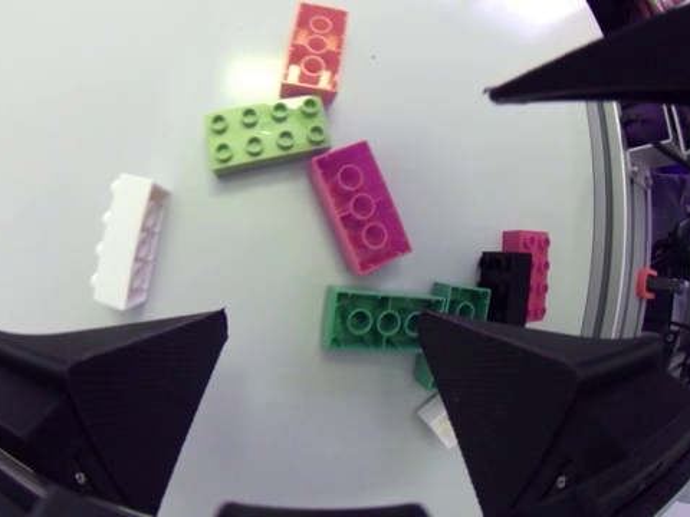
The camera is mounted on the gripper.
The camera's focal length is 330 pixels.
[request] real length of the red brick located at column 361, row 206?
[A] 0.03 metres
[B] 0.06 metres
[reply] B
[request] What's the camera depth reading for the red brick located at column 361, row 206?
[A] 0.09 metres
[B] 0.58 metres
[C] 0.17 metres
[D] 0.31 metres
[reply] C
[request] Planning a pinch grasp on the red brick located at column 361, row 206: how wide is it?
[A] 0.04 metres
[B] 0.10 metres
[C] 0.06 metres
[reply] A
